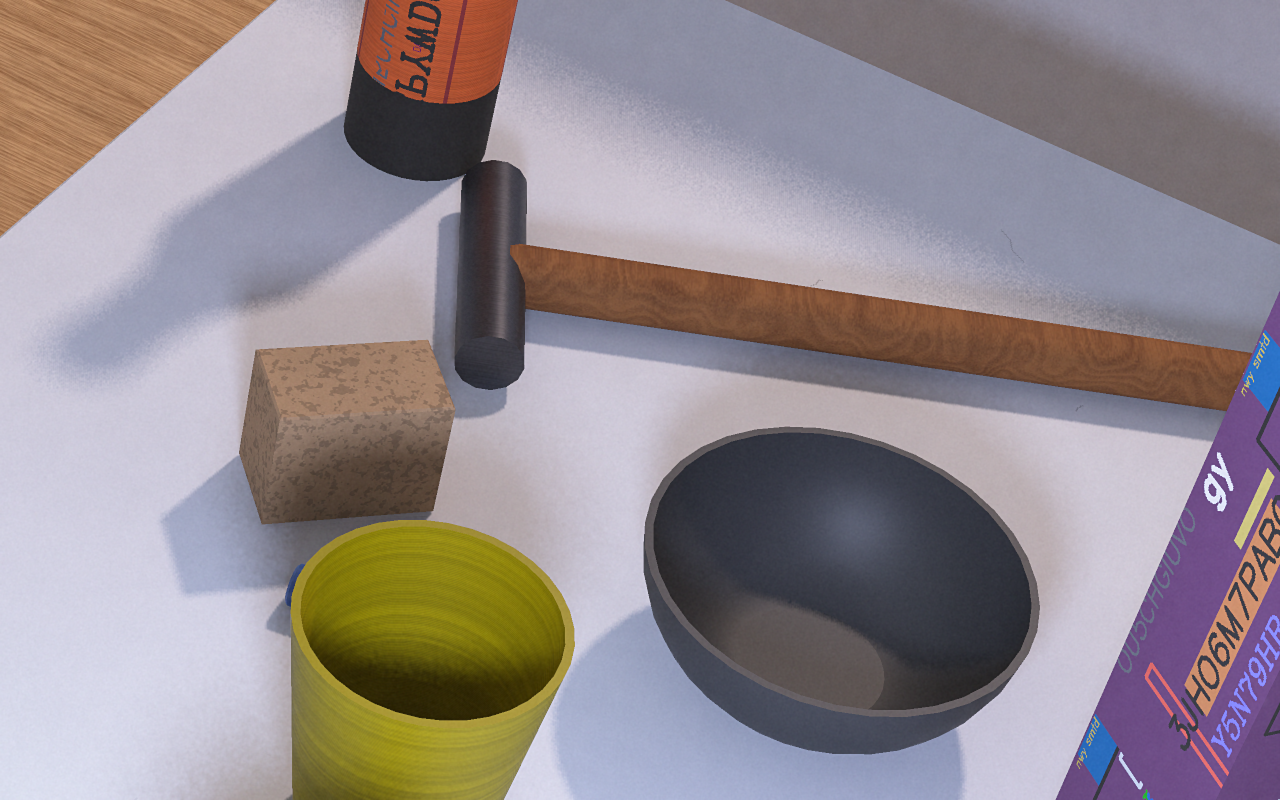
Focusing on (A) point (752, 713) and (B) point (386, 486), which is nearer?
(A) point (752, 713)

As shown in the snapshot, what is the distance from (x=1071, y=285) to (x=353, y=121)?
0.309 m

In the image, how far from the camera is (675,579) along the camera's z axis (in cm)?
108.8

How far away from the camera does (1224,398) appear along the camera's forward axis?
1.242m

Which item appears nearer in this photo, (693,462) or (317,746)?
(317,746)

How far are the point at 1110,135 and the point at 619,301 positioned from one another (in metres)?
0.533

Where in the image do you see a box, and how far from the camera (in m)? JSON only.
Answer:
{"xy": [345, 431], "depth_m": 1.076}

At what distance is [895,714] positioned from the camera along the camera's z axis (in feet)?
3.325

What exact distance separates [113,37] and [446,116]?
116.0 cm

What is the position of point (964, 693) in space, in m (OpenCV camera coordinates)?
(0.113, 0.102, 1.074)

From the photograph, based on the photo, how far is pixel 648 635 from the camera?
3.591 ft

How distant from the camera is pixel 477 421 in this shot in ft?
3.808

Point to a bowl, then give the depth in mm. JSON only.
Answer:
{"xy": [836, 589], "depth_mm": 1123}

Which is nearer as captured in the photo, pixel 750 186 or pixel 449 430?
pixel 449 430

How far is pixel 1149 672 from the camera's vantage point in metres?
0.947

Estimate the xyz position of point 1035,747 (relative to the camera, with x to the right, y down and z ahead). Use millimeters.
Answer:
(140, 123, 1092)

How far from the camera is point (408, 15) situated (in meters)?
1.214

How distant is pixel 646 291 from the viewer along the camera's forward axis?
120.5cm

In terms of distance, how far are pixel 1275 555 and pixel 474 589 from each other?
0.256 m
